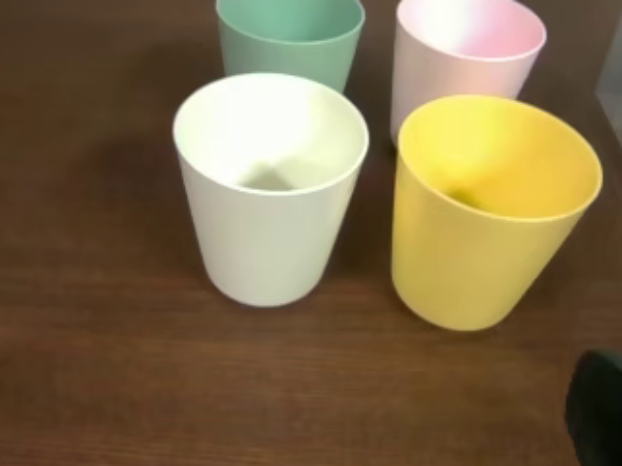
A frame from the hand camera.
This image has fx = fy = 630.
Which way is the pink plastic cup @ (470, 35) from the gripper, left or right? Reply in plain English.
The pink plastic cup @ (470, 35)? right.
distance gripper fingertips→the yellow plastic cup @ (499, 169)? Report lengths in centimetres. Reply in plain English.
roughly 22.0 cm
fingertips to the pink plastic cup @ (470, 35), forward component along the gripper's axis only? Report lengths in centimetres. Reply in plain English.
It's 28.6 cm.
